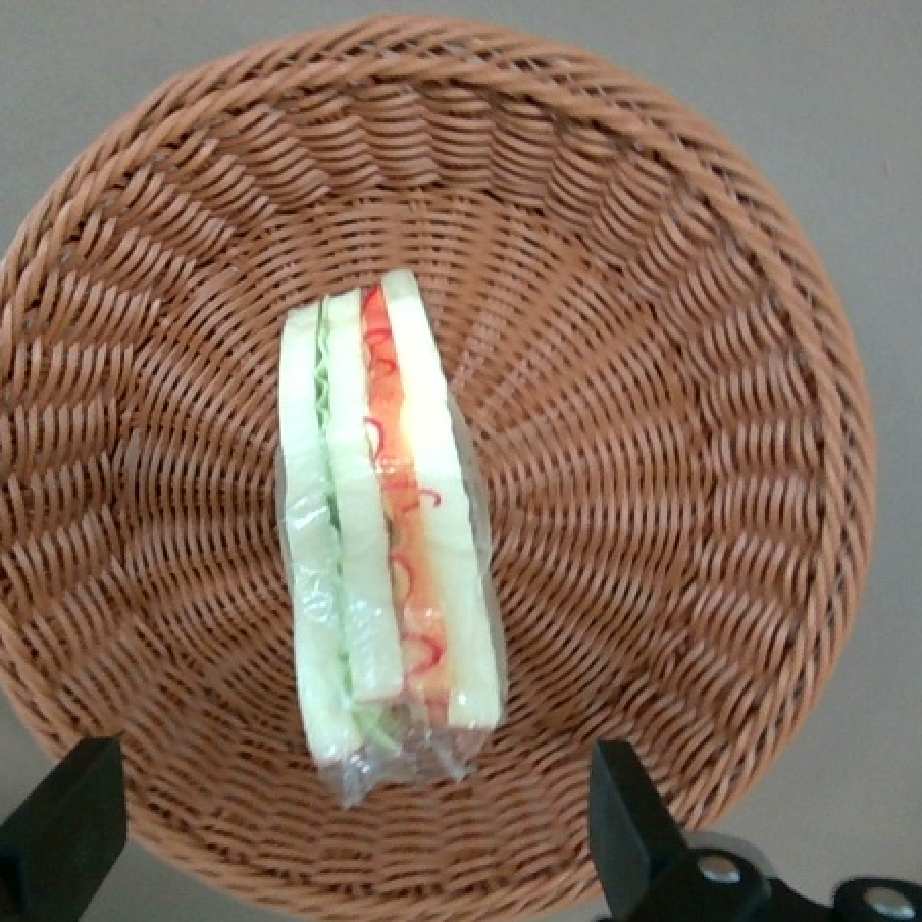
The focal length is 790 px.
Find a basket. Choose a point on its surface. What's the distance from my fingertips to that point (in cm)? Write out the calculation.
Where the fingertips would meet: at (362, 753), depth ~ 16.3 cm
Basket: at (702, 408), depth ~ 28.1 cm
Forward = object depth - fingertip depth = 28.1 - 16.3 = 11.8 cm
Right of the fingertips ~ 11.2 cm
Down from the fingertips ~ -8.5 cm
Straight-line distance = sqrt(forward**2 + right**2 + down**2) = sqrt(11.8**2 + 11.2**2 + (-8.5)**2) = 18.4 cm
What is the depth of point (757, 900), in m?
0.098
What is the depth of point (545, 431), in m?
0.283
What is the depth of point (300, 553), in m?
0.207
